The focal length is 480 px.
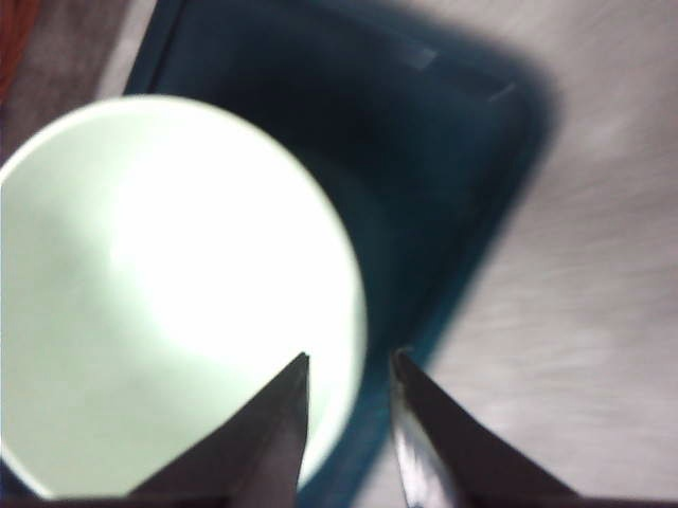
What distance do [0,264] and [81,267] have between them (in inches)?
1.20

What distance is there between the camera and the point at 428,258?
18.1 centimetres

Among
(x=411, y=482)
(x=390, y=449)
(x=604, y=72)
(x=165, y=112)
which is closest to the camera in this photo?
(x=411, y=482)

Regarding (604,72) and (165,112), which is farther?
(604,72)

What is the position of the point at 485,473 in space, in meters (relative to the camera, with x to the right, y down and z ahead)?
(0.020, 0.033, 0.072)

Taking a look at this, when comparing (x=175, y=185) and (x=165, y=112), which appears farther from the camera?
(x=175, y=185)

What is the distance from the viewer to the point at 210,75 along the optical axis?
187 mm

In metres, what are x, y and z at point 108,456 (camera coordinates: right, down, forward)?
(-0.085, 0.072, 0.170)

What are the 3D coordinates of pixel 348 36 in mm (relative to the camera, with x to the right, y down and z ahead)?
(0, -80, 178)

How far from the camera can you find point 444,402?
96 mm

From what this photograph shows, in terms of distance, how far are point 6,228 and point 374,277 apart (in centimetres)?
12.2

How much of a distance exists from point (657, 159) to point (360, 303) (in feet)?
0.397

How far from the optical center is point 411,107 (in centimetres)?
17.6

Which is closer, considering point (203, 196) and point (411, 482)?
point (411, 482)

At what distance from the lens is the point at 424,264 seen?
181 mm

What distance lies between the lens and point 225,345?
0.641 feet

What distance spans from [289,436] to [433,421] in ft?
0.094

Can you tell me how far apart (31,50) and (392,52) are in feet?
0.499

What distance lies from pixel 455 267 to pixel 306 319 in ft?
0.199

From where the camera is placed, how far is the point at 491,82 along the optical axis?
170 millimetres

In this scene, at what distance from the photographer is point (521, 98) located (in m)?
0.167

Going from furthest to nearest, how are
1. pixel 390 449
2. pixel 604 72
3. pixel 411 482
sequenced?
pixel 390 449
pixel 604 72
pixel 411 482

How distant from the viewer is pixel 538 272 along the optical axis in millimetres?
179
